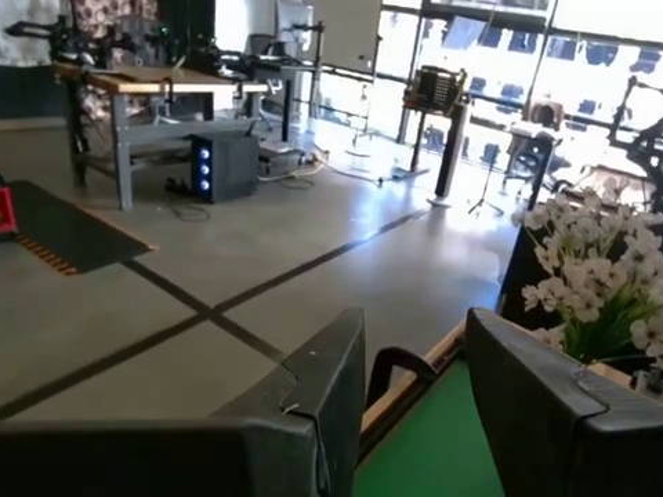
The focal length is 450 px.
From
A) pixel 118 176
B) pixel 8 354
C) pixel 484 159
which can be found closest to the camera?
pixel 8 354

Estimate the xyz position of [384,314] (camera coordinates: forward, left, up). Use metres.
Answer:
(2.433, -0.298, -0.359)

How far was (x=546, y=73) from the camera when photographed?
419.8 cm

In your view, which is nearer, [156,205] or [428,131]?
[156,205]

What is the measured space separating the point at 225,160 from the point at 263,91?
78.4 centimetres

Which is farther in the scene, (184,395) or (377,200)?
(377,200)

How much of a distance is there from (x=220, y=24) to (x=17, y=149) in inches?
82.15

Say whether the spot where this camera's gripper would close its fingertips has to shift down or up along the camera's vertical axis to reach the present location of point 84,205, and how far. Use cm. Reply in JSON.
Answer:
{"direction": "up", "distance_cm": 32.0}

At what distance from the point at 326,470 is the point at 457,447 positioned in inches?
23.95

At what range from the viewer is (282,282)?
2615mm

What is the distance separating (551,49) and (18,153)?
16.098ft

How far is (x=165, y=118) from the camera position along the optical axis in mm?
3498

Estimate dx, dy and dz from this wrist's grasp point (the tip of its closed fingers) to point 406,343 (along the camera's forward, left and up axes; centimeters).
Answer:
(210.6, -36.2, -45.4)

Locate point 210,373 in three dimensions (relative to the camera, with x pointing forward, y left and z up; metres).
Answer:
(1.882, 0.489, -0.513)

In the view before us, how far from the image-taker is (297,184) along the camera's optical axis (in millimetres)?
4200

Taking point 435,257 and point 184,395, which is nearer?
point 184,395

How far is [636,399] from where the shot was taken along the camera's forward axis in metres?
0.059

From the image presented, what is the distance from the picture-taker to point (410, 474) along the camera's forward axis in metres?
0.552

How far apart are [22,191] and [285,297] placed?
217.6 cm

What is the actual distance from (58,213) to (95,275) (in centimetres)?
89.4

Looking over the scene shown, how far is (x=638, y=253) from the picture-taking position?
40.4 cm

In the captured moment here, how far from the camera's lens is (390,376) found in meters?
0.727

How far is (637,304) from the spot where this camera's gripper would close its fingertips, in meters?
0.428

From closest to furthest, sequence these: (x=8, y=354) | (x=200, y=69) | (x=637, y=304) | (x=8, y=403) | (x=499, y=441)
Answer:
(x=499, y=441)
(x=637, y=304)
(x=8, y=403)
(x=8, y=354)
(x=200, y=69)

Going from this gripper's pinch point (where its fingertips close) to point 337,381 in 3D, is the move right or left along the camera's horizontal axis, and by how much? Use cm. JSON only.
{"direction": "left", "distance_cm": 2.0}

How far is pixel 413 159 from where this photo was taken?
16.520 feet

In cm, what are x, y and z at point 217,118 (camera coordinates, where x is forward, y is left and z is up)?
(383.0, 93.3, 108.6)
